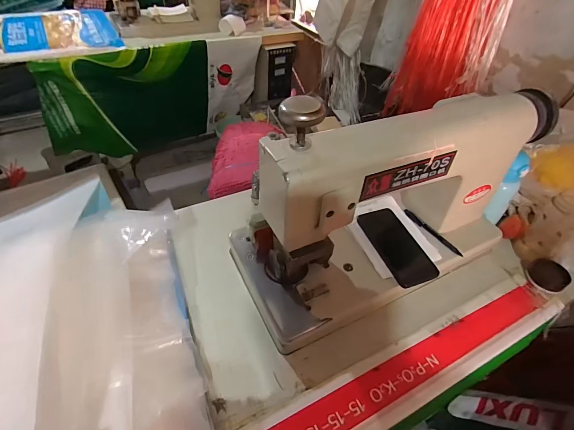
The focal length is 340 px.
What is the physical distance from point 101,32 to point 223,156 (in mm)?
750

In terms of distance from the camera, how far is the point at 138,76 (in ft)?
4.615

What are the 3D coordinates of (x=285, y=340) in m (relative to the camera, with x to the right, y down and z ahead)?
(-0.002, 0.183, 0.491)

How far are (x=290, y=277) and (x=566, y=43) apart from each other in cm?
94.8

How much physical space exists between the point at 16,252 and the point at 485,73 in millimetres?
1197

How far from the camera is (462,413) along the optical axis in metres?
0.994

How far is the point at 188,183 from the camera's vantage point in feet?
5.879

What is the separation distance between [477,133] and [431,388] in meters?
0.395

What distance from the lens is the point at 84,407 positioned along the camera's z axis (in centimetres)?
35.5

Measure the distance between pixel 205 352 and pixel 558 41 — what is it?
1.117 metres

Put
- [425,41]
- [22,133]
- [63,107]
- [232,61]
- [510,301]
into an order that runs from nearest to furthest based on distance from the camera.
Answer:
[510,301], [425,41], [63,107], [232,61], [22,133]

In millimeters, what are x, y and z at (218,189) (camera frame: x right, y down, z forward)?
(-214, -79, 1058)

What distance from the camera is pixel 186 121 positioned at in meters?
1.701

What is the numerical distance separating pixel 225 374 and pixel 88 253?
0.848 ft

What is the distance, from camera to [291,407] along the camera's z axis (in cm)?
46.7

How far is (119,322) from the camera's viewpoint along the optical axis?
0.456 m

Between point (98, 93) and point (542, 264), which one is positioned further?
point (98, 93)

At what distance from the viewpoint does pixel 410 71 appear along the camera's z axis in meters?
1.066

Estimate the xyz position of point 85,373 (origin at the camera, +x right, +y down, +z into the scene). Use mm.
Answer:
(-225, 178, 383)

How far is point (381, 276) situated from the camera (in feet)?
1.858

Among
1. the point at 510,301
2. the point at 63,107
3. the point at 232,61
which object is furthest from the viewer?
the point at 232,61

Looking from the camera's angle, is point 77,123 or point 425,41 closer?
point 425,41

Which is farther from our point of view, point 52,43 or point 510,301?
point 52,43
